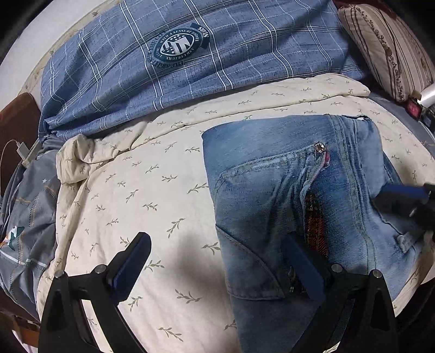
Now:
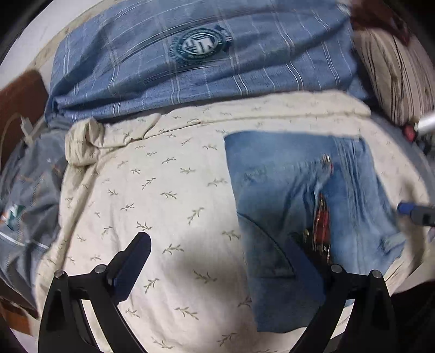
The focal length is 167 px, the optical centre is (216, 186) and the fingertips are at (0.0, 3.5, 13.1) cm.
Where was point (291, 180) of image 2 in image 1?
[276, 178]
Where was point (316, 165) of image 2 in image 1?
[307, 157]
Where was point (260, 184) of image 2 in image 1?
[238, 187]
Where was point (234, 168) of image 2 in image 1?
[211, 170]
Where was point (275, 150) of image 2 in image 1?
[256, 142]
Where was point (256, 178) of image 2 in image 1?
[233, 180]
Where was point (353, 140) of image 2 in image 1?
[354, 118]
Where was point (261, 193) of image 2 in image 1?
[240, 198]
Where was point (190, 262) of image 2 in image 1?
[171, 280]
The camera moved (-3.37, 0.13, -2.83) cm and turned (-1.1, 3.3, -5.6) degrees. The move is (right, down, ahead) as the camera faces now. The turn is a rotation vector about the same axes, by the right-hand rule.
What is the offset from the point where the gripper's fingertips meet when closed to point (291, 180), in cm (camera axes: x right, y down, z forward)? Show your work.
In image 1: (276, 178)
Lens distortion: too large to triangulate
Estimated depth: about 14.5 cm
Right of the camera: about 7.0 cm
Down from the camera: about -0.6 cm
Offset = (right, down, depth) - fingertips = (7.0, -0.6, 14.5) - (0.0, 3.5, 13.1) = (7.0, -4.1, 1.4) cm
Between the fingers? no
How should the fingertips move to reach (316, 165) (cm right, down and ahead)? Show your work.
In image 1: (307, 157)
Lens distortion: too large to triangulate
Estimated depth: about 14.5 cm
Right of the camera: about 9.9 cm
Down from the camera: about -2.1 cm
Offset = (right, down, depth) - fingertips = (9.9, -2.1, 14.5) - (0.0, 3.5, 13.1) = (9.9, -5.6, 1.4) cm
Between the fingers? no
